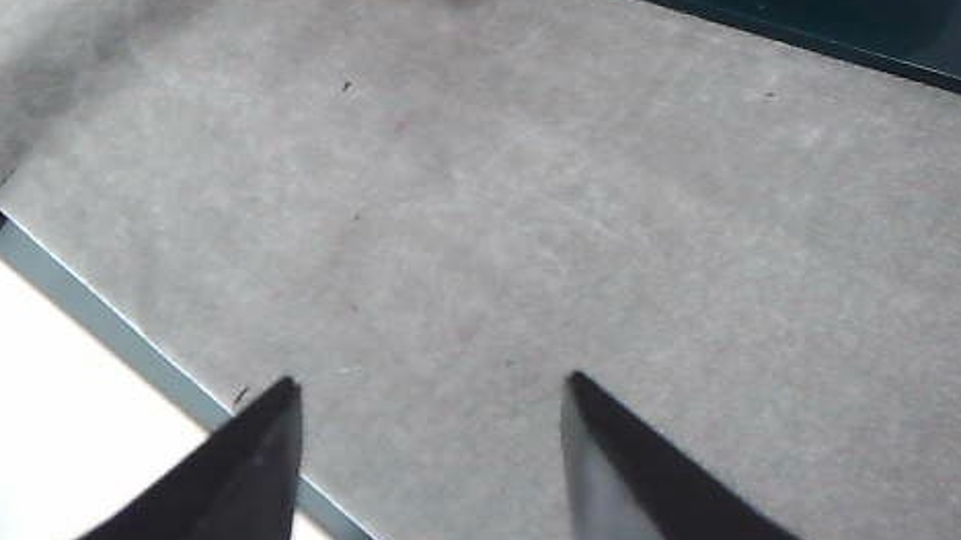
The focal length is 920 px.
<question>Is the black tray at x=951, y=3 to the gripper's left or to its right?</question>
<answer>right</answer>
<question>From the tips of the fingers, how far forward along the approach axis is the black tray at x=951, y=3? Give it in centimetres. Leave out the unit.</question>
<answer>25.0</answer>
